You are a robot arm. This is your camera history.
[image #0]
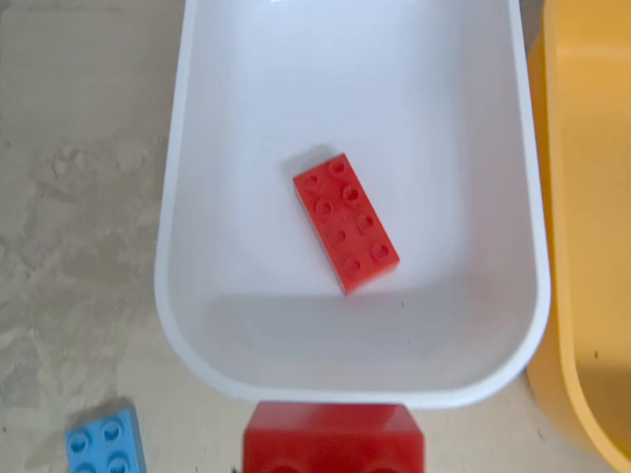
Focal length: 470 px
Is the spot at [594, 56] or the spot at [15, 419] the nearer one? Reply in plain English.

In this photo, of the spot at [594, 56] and the spot at [15, 419], the one closer to the camera is the spot at [15, 419].

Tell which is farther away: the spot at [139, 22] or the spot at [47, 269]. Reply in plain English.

Measured from the camera, the farther of the spot at [139, 22] and the spot at [47, 269] is the spot at [139, 22].

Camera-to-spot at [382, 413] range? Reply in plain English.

The image puts the spot at [382, 413] at a depth of 9.1 cm.

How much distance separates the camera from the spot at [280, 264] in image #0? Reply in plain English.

From the lens, the spot at [280, 264] in image #0 is about 26.1 cm away.

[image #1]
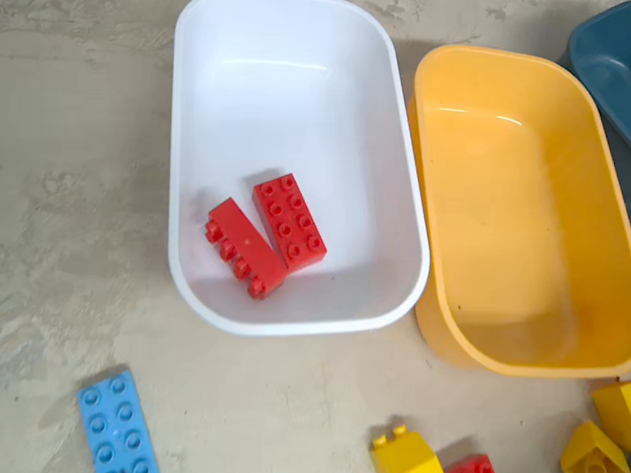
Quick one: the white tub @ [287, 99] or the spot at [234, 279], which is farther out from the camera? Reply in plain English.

Between the spot at [234, 279] and the white tub @ [287, 99], the object deeper in the scene is the white tub @ [287, 99].

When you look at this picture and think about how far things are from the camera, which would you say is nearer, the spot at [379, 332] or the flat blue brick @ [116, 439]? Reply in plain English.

Between the spot at [379, 332] and the flat blue brick @ [116, 439], the one closer to the camera is the flat blue brick @ [116, 439].

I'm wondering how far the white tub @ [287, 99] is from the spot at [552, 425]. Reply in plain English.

The real-world distance between the spot at [552, 425] and the white tub @ [287, 99] is approximately 32.0 cm.

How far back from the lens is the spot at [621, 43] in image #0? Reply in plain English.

The camera is separated from the spot at [621, 43] in image #0 by 28.4 cm.

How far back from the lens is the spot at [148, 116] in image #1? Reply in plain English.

The spot at [148, 116] in image #1 sits 37.5 cm from the camera.

